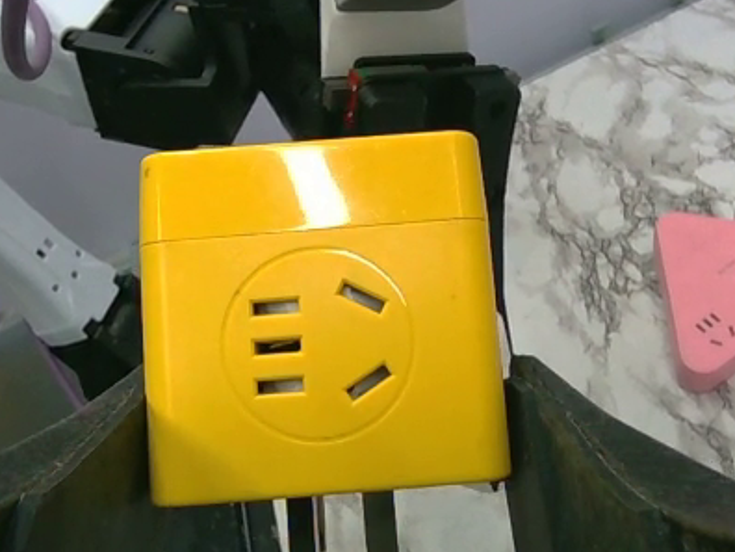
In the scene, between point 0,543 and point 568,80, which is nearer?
point 0,543

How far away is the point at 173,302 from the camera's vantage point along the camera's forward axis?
116 millimetres

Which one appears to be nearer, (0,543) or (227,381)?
(0,543)

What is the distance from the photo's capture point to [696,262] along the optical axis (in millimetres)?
516

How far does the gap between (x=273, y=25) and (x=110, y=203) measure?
0.616m

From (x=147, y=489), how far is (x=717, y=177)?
61.9 cm

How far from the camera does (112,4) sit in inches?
13.92

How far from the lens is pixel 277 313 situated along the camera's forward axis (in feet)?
0.383

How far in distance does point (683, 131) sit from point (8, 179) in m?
0.708

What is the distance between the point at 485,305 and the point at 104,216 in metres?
0.822

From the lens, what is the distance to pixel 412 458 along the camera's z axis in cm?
11.2

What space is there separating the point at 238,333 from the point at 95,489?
3.3 centimetres

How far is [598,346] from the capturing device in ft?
1.806

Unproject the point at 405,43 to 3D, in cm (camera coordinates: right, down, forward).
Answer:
(1.3, -8.2, 25.6)

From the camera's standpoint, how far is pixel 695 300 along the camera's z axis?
1.643ft

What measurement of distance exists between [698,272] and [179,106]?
374 mm

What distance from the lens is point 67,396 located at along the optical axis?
2.421 ft

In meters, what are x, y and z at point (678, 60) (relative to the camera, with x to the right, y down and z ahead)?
(0.324, -0.224, 0.746)

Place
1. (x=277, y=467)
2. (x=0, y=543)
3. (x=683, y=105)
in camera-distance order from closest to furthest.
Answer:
(x=0, y=543), (x=277, y=467), (x=683, y=105)

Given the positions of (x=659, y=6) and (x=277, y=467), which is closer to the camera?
(x=277, y=467)

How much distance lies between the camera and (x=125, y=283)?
1.911 feet

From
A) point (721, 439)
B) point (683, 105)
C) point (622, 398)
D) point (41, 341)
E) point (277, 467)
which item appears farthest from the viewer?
point (683, 105)

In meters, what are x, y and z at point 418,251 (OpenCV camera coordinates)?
(0.008, -0.004, 0.117)
